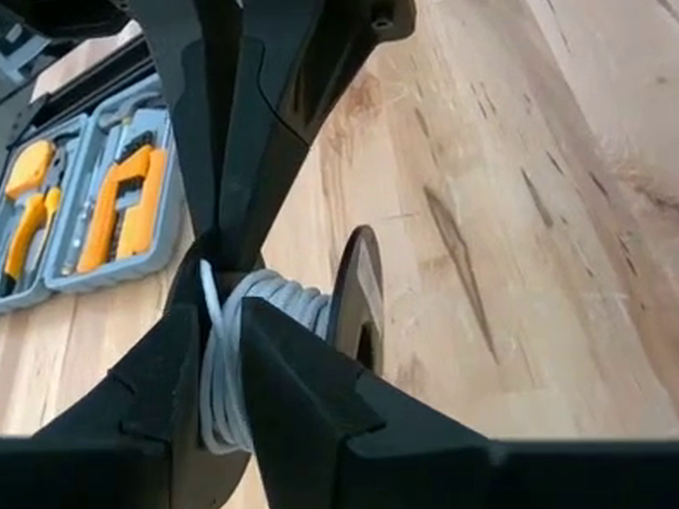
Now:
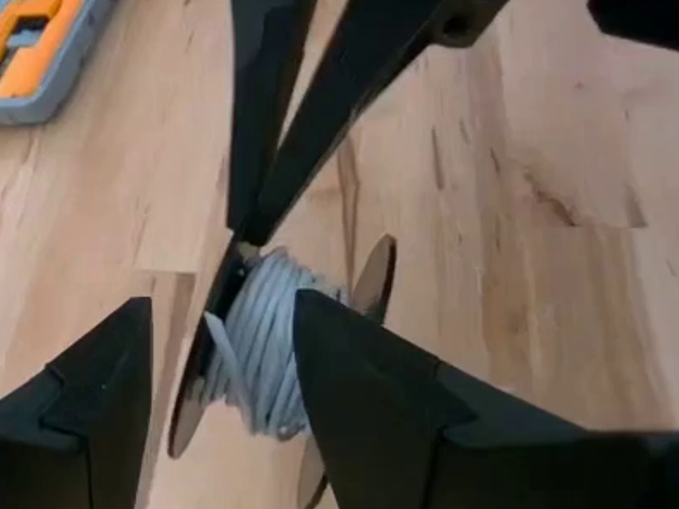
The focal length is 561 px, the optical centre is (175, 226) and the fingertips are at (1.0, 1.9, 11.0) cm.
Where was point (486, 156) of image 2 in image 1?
[587, 180]
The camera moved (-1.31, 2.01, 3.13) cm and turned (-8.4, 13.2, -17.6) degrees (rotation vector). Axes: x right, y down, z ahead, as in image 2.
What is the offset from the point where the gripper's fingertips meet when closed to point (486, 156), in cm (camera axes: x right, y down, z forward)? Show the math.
In image 1: (587, 180)
Lens distortion: small
Corrected for the turn = (587, 180) rotated by (8.4, -13.2, 17.6) degrees = (425, 202)
Shift in x = 425 - 486 = -61 px
Pixels from centre = 425 - 175 = 250 px
Depth = (focal length * move right - pixels from centre * move ahead) / shift = (561 * (-1.31) - 250 * 3.13) / (-61) = (-734.91 - 782.5) / (-61) = -1517.41 / (-61) = 24.9 cm
Right of the camera: about 14.0 cm
Down from the camera: about -3.1 cm
From the fingertips = (right, down, depth) - fingertips = (14.0, -3.1, 24.9) - (1.0, 1.9, 11.0) = (13.0, -5.0, 13.9) cm
Is that point where the fingertips would close? no
